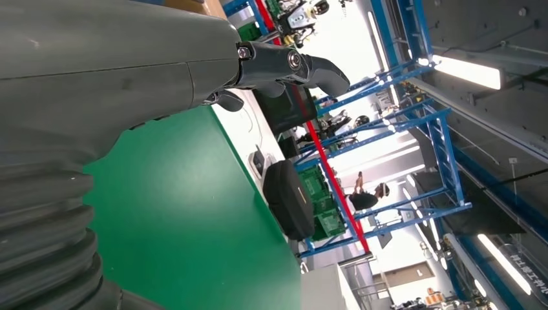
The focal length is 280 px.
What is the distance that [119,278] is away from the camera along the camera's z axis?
33.5 cm

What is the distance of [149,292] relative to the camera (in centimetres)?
36.7
